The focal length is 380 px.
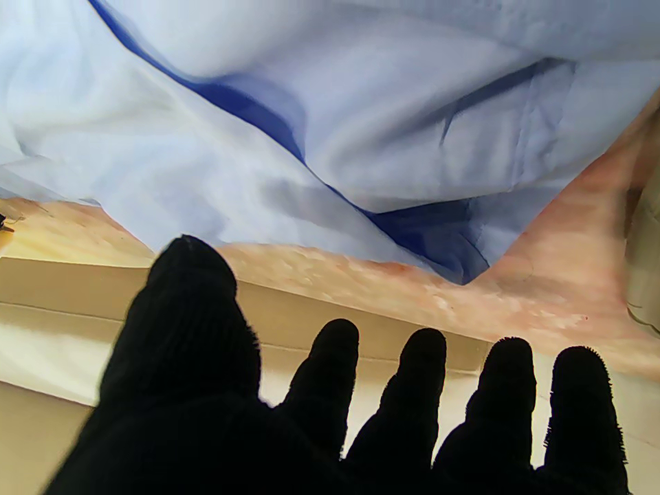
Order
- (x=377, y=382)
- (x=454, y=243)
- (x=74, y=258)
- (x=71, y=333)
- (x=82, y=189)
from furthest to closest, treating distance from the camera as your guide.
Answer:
(x=74, y=258) > (x=71, y=333) > (x=377, y=382) > (x=82, y=189) > (x=454, y=243)

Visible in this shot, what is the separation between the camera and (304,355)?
319 millimetres

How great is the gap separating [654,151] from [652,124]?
0.011 metres

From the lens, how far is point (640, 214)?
0.382 ft

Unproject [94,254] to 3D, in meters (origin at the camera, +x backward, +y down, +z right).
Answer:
(-0.481, 0.008, -0.287)

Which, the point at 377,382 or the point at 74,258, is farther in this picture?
the point at 74,258

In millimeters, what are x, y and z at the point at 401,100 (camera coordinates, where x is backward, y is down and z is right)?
(-106, -42, 21)

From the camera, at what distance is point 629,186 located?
119 mm

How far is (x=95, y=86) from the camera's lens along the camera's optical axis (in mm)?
151

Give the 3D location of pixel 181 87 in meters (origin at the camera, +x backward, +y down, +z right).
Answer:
(-0.132, -0.054, -0.050)

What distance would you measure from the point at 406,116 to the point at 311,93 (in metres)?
0.032

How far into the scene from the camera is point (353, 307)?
0.319 m

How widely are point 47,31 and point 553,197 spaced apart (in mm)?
194

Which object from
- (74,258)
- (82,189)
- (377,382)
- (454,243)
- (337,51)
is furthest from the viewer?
(74,258)

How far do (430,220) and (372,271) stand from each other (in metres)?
0.101

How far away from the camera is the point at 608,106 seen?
9.2 cm

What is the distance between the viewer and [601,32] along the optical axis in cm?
7.2

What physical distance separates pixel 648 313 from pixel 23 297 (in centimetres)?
55.8

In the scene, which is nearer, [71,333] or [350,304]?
[350,304]

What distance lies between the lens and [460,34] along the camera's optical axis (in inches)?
3.45

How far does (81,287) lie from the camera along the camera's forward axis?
17.38 inches

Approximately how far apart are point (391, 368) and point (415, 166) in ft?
0.702
